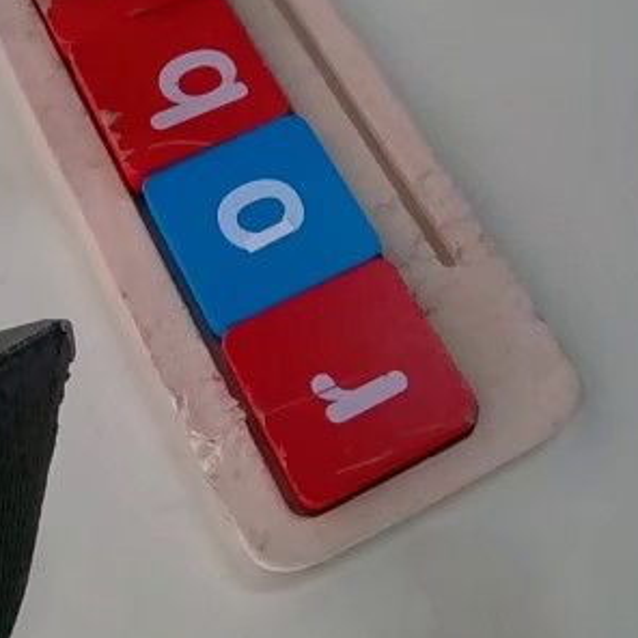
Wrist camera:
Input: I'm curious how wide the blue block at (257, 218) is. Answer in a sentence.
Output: The blue block at (257, 218) is approximately 1.2 inches in width.
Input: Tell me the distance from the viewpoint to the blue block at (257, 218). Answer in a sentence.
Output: Relative to the camera, the blue block at (257, 218) sits at a depth of 5.5 inches.
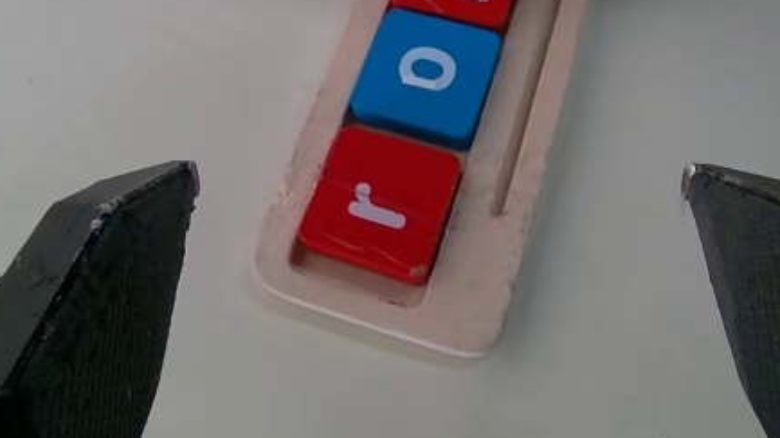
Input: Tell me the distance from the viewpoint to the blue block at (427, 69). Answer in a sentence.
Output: Relative to the camera, the blue block at (427, 69) sits at a depth of 7.0 inches.
